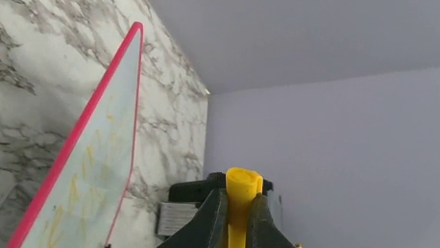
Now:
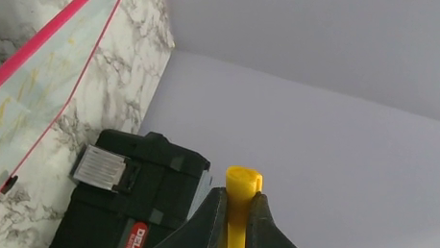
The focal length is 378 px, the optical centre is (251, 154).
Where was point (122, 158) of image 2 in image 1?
[193, 204]
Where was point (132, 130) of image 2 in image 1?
[196, 178]
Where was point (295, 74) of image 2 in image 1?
[324, 74]
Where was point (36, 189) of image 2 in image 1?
out of view
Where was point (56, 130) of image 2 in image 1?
[130, 198]
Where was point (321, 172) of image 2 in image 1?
[383, 155]
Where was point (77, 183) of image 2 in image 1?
[163, 239]
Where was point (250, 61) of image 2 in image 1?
[279, 79]
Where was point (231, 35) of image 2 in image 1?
[252, 63]
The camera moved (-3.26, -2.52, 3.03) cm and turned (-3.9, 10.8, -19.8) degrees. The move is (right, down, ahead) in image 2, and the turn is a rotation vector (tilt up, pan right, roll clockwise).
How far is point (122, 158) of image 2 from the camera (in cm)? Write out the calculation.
Same point in image 1: (193, 204)
Lens distortion: small
Without the rotation = (193, 204) rotated by (3.9, -10.8, 19.8) degrees = (109, 144)
Disparity in y = 144 - 158 = -14 px
Pixels from centre = 144 - 154 = -10 px
Depth = (focal length * move down - pixels from centre * move ahead) / disparity = (378 * (-2.52) - (-10) * 3.03) / (-14) = (-952.56 - (-30.3)) / (-14) = -922.26 / (-14) = 65.9 cm
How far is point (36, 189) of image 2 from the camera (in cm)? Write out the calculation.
Same point in image 1: out of view, so can't triangulate
Depth by eye ~ 55.0 cm
